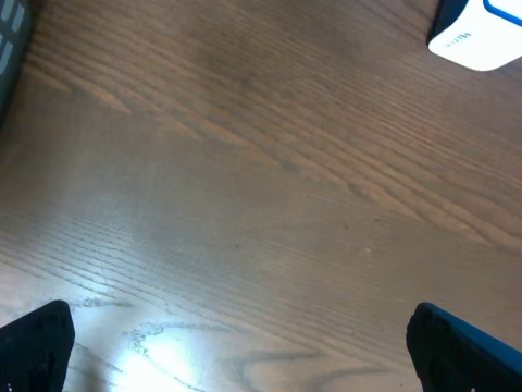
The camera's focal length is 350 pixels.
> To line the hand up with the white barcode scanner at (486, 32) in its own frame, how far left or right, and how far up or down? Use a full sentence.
The in-plane displacement from the gripper axis to the white barcode scanner at (486, 32) amounts to 25.1 cm right and 6.6 cm up.
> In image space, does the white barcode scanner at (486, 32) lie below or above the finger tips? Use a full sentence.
In the photo, the white barcode scanner at (486, 32) is above the finger tips.
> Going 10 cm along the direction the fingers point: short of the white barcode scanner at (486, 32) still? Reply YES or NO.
YES
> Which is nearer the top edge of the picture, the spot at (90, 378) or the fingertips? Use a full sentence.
The fingertips are nearer the top of the picture than the spot at (90, 378).
